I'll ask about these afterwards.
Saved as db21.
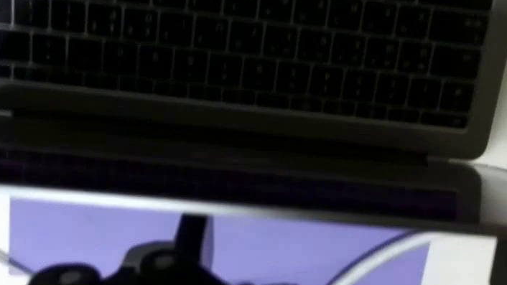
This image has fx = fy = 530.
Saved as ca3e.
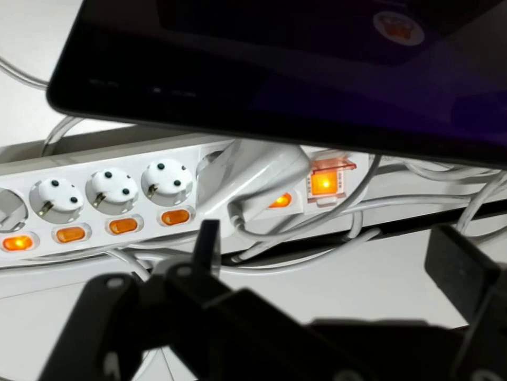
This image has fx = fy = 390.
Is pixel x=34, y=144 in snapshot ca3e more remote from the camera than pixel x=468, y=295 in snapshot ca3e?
yes
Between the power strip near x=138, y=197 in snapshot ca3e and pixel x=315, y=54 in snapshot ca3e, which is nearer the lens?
pixel x=315, y=54 in snapshot ca3e
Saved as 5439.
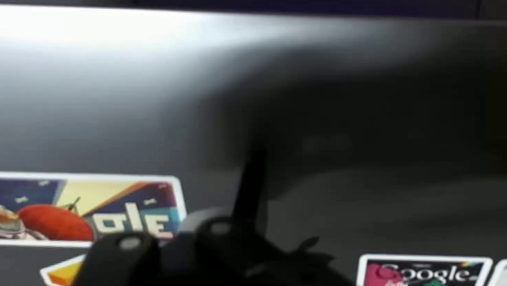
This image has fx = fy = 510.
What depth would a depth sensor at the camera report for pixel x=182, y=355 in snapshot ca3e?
4.4 inches
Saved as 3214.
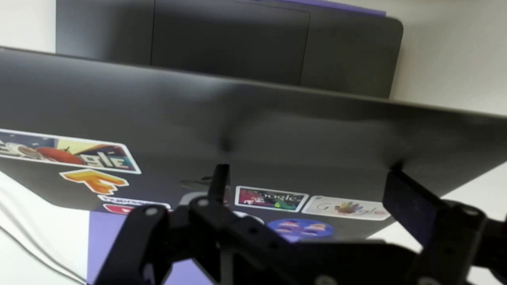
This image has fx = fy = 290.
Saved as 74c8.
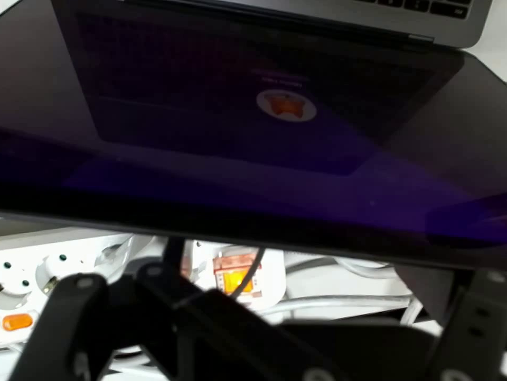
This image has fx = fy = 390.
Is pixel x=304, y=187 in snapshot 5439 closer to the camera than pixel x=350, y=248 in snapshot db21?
yes
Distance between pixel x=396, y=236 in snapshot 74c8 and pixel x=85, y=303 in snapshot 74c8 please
3.4 inches
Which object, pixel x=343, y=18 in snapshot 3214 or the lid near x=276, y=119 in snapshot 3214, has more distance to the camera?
pixel x=343, y=18 in snapshot 3214
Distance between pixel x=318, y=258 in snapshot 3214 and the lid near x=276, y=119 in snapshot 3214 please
2.3 inches
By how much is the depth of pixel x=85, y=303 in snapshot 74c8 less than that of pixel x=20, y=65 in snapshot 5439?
1.9 inches
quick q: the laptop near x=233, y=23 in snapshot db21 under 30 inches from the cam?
yes
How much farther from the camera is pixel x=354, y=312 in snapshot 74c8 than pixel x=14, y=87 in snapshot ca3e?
2.3 inches
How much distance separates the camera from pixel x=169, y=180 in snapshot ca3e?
12.2 inches
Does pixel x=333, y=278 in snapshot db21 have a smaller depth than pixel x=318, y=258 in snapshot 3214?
no
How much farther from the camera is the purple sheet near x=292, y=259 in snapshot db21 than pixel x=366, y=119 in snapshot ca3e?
6.5 inches
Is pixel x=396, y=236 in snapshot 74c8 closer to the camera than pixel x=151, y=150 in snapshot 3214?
yes
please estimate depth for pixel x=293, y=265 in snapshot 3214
2.9 inches
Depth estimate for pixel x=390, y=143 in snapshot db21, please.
11.8 inches
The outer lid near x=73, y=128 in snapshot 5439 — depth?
6.1 inches
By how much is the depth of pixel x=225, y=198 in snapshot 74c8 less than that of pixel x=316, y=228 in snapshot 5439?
2.4 inches
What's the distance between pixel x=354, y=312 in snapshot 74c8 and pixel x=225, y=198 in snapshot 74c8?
11.2 inches
